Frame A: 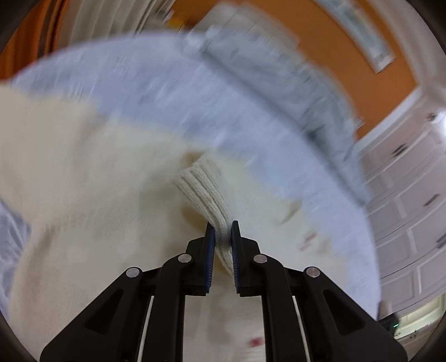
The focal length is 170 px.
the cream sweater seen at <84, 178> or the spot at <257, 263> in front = spot at <257, 263>
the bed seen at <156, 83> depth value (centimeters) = 29.9
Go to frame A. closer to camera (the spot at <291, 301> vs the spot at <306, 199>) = spot at <291, 301>
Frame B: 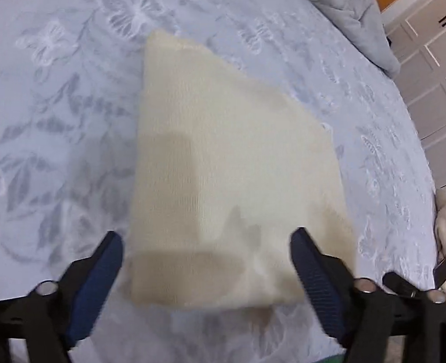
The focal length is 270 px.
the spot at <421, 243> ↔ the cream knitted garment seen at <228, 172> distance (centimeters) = 73.5
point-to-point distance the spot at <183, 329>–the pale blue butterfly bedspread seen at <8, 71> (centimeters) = 29.3
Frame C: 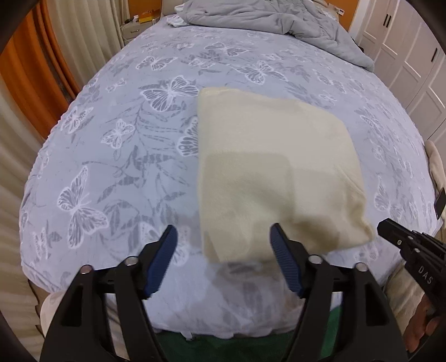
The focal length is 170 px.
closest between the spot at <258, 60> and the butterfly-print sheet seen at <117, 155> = butterfly-print sheet seen at <117, 155>
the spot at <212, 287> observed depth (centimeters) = 18.3
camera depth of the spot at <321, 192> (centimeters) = 17.8
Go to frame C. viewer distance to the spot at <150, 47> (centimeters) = 48.9
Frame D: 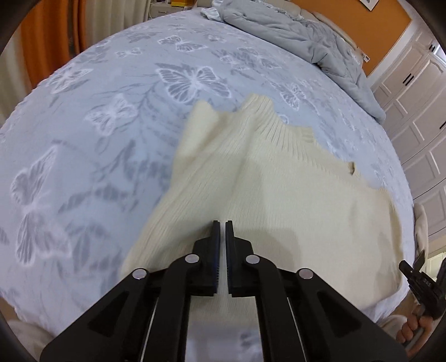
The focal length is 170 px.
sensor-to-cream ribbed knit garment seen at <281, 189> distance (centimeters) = 18.0
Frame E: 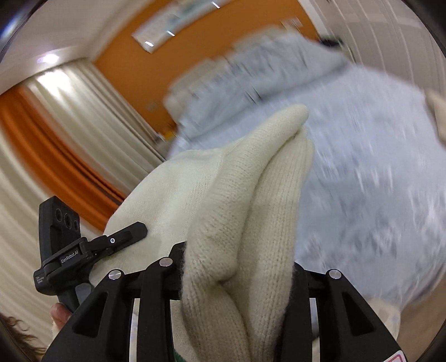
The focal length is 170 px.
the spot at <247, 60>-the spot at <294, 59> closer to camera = spot at <294, 59>
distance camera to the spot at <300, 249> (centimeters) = 37.0
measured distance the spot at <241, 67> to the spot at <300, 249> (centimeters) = 164.5
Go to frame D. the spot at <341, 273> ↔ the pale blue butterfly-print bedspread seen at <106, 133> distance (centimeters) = 34.2
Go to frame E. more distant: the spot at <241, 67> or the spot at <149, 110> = spot at <149, 110>
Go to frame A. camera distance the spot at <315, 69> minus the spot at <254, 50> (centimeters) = 43.2
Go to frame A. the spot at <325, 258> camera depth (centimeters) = 31.0
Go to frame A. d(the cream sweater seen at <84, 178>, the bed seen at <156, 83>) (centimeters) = 25.9
